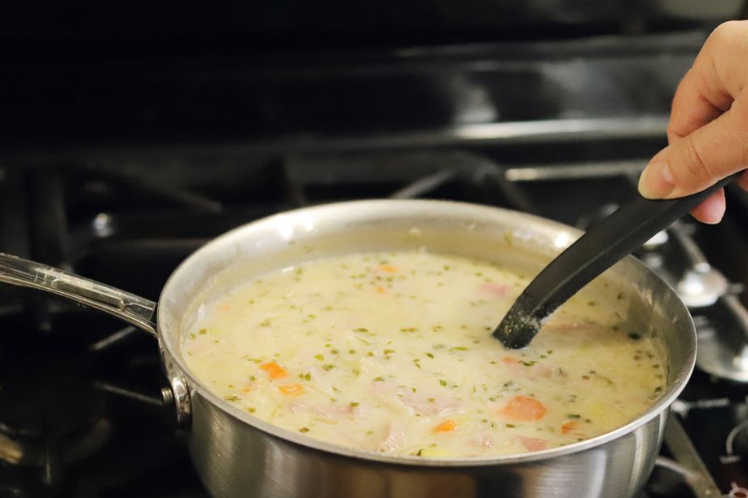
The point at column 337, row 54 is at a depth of 89 cm.
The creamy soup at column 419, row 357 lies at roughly 72 cm from the camera.
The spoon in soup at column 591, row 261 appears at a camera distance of 69 cm.
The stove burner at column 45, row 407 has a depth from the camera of 73 cm.
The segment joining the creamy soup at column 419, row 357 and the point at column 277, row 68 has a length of 23 cm.
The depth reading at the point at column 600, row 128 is 94 cm.
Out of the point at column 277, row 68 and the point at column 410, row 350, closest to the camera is the point at column 410, row 350.
